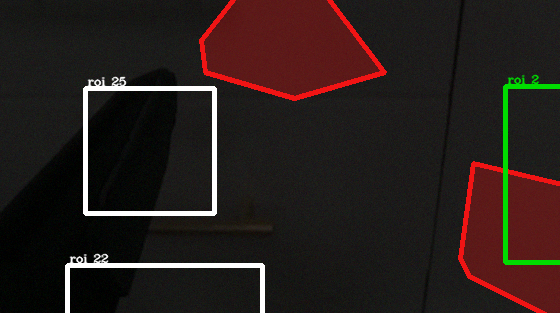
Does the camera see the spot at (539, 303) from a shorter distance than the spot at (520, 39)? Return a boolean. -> false
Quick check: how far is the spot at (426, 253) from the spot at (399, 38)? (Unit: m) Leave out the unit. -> 0.261
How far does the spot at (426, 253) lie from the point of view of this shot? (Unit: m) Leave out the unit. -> 0.537
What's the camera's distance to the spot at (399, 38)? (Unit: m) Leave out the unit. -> 0.344
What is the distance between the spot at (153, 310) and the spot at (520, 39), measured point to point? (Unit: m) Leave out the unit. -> 0.495
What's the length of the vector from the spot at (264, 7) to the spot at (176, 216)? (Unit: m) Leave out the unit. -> 0.238
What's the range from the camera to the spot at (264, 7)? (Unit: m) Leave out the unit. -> 0.335
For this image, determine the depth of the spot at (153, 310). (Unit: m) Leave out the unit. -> 0.666
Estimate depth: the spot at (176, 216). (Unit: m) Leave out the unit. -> 0.513
